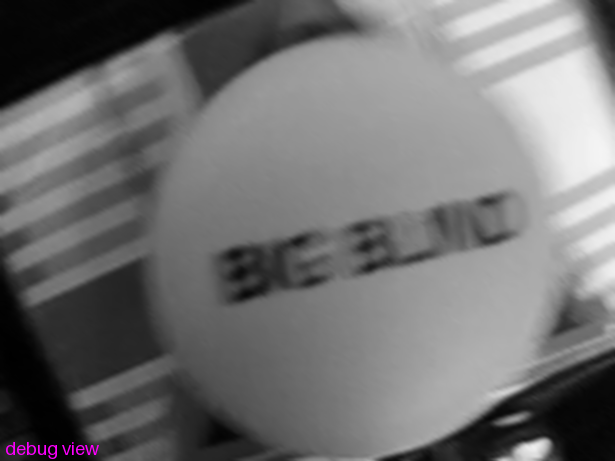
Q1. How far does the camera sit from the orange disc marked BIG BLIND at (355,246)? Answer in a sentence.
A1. That's 7.1cm.

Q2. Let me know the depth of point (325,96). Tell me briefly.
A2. About 7.0cm.

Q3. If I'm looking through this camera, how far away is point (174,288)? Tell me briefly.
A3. 6.9cm.

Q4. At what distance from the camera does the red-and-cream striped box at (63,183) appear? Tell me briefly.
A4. Close to 8.0cm.

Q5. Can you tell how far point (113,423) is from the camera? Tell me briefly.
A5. Somewhere near 8.3cm.

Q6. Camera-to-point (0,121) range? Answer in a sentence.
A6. Point (0,121) sits about 7.8cm away.

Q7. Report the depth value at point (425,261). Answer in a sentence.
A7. The camera is 7.3cm from point (425,261).

